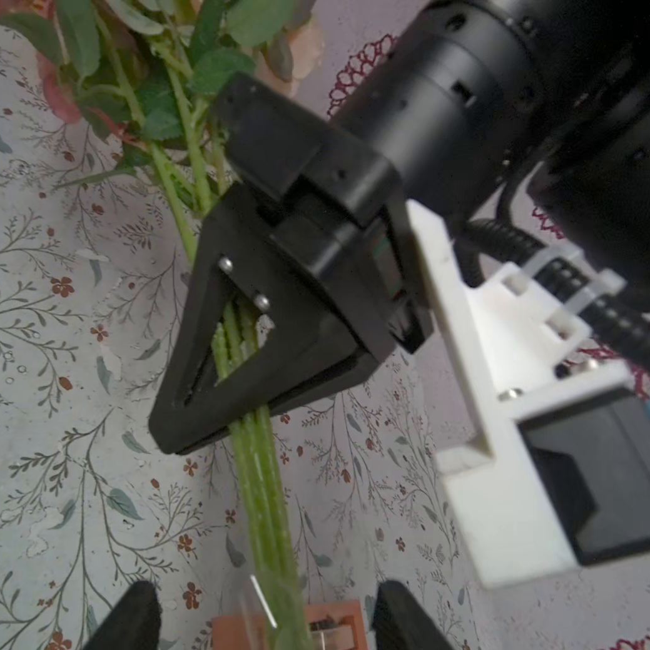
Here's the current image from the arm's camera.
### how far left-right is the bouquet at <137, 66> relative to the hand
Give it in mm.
left: 70

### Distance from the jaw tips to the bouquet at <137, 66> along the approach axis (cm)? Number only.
19.4

